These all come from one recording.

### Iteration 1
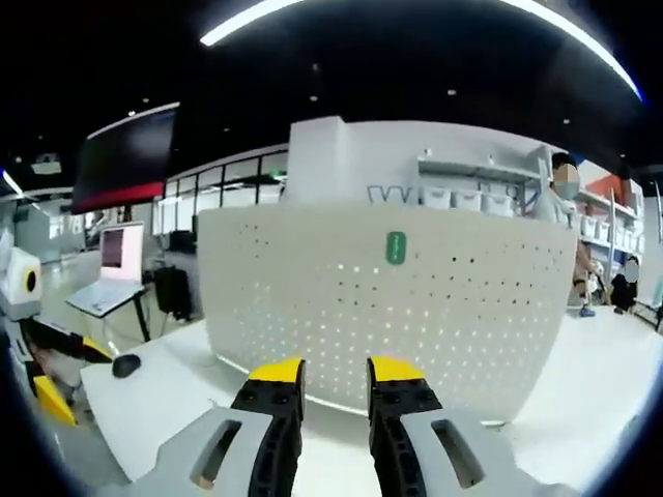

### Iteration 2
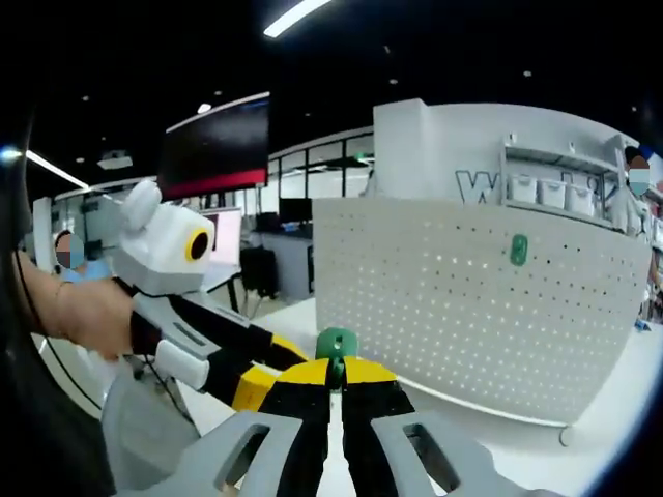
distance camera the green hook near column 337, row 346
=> 0.12m
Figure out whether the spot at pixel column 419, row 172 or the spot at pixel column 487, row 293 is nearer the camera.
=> the spot at pixel column 487, row 293
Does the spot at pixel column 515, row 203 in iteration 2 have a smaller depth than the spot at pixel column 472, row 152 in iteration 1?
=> yes
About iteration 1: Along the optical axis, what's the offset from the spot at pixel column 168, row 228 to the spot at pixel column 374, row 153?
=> -1.98m
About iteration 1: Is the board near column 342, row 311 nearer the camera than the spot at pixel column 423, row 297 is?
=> no
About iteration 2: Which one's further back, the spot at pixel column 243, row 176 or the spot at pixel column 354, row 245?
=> the spot at pixel column 243, row 176
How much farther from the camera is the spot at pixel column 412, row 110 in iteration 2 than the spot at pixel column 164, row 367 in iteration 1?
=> 1.86m
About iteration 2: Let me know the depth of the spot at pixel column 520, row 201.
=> 1.40m
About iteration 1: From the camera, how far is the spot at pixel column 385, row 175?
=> 2.62m
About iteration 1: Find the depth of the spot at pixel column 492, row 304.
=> 0.24m
